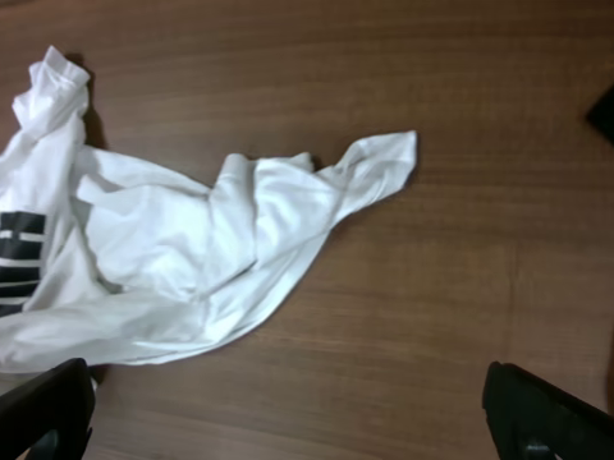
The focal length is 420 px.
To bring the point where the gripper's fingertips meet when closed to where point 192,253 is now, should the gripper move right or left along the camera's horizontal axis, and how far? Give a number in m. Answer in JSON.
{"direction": "left", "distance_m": 0.105}

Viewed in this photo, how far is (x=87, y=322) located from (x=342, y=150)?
278 mm

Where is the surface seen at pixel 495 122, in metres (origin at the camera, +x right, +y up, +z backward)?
(0.155, 0.089, -0.344)

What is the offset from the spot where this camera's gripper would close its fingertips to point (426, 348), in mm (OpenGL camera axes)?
(102, -64, -254)

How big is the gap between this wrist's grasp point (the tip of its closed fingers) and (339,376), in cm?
28.8

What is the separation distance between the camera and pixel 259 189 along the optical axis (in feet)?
1.201

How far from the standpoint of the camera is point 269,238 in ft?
1.153

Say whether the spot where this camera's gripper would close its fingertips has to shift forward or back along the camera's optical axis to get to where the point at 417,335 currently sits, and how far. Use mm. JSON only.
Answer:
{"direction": "forward", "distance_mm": 256}

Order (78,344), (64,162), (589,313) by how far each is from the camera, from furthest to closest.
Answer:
(64,162), (78,344), (589,313)

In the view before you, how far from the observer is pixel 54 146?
16.74 inches

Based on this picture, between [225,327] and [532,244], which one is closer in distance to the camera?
[532,244]

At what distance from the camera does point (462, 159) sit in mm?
349

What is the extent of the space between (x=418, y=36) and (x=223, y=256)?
0.259 meters

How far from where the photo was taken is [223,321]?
1.245ft

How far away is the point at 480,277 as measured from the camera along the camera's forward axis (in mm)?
341

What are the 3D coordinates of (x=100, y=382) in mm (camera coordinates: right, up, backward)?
(-217, -161, -428)

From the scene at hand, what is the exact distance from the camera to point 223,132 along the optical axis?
1.334ft

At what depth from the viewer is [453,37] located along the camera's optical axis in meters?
0.356

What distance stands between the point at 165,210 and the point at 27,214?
0.493 ft

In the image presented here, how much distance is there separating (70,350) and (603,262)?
17.64 inches

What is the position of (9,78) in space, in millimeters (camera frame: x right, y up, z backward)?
(-357, 182, -484)

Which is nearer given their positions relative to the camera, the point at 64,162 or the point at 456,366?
the point at 456,366

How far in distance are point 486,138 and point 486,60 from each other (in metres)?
0.066

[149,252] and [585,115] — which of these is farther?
[149,252]

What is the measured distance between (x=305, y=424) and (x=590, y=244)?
0.913 feet

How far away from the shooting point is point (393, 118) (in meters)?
0.365

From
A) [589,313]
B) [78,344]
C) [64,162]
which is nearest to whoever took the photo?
[589,313]
